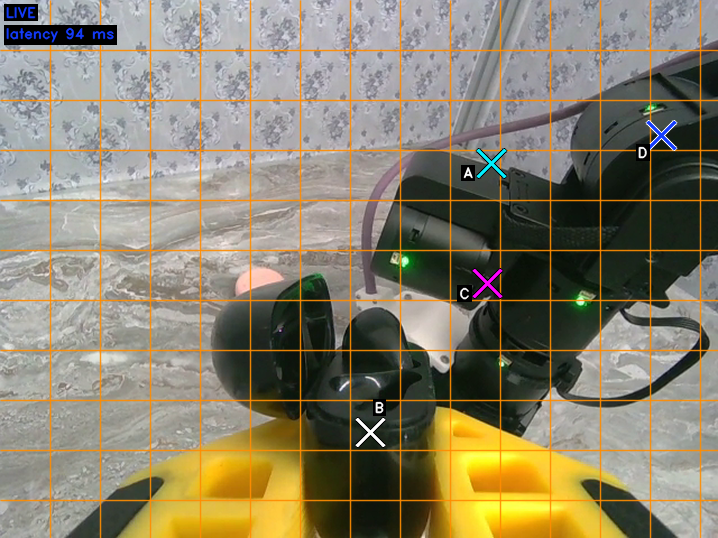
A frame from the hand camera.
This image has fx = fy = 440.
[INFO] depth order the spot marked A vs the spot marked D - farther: the spot marked A
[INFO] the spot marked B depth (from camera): 2.4 inches
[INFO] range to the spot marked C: 8.3 inches
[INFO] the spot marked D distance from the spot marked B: 6.1 inches
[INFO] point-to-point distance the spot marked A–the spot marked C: 29.6 inches
